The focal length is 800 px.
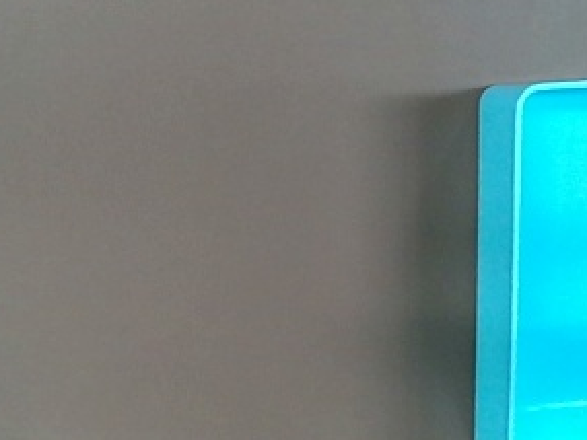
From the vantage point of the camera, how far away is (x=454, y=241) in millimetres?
621

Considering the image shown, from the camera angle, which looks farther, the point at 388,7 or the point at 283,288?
the point at 283,288

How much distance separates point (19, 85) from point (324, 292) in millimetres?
277

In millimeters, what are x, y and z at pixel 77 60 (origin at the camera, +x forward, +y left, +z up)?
(559, 156, 115)

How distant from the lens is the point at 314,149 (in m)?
0.592

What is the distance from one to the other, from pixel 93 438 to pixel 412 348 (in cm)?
26.6

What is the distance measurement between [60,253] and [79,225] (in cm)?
2.7

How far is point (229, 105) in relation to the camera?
57.8 cm

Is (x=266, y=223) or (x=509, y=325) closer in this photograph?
(x=509, y=325)

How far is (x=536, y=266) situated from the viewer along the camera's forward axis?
63.2 cm

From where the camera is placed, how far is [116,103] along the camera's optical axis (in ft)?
1.869

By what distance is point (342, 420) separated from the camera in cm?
65.2

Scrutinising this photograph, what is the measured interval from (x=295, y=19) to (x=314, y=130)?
0.081 m

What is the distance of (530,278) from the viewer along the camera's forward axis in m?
0.634

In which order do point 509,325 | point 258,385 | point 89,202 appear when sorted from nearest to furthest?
point 509,325
point 89,202
point 258,385

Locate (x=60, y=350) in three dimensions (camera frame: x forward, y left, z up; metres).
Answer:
(0.614, 0.183, -0.103)

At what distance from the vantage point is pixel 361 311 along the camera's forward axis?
62.9 centimetres

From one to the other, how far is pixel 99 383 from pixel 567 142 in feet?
1.316

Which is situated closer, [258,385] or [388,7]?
[388,7]

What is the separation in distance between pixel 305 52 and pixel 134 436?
0.333 metres

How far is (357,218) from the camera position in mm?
609

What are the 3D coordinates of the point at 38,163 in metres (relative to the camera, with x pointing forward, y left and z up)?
(0.575, 0.190, 0.042)

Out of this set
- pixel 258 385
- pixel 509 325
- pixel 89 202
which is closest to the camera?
pixel 509 325
